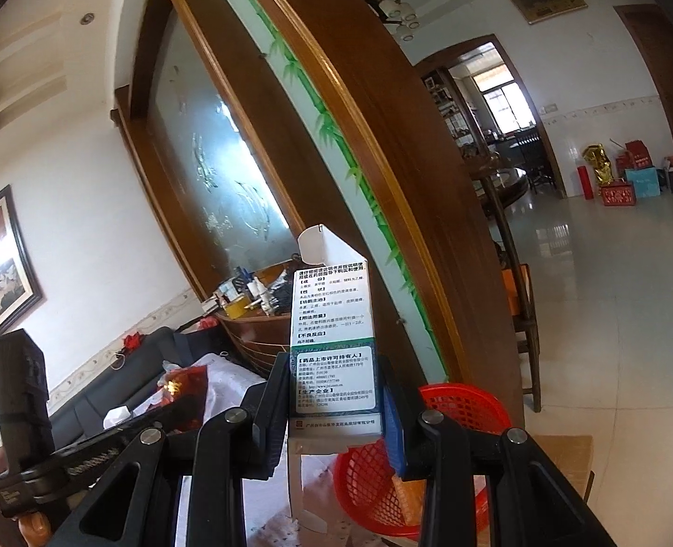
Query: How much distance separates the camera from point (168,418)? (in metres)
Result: 0.15
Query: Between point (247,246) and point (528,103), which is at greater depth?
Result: point (528,103)
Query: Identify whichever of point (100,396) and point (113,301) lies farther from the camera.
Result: point (113,301)
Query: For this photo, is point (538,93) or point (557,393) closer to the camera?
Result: point (557,393)
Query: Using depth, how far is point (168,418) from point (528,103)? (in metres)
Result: 4.03
